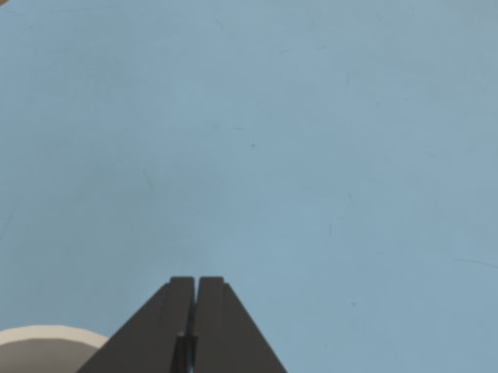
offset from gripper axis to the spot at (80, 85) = 0.089 meters to the left; 0.034 meters up
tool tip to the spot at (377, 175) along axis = 0.222 meters
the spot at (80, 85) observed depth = 0.311 meters
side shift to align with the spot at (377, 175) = 0.111 meters to the right
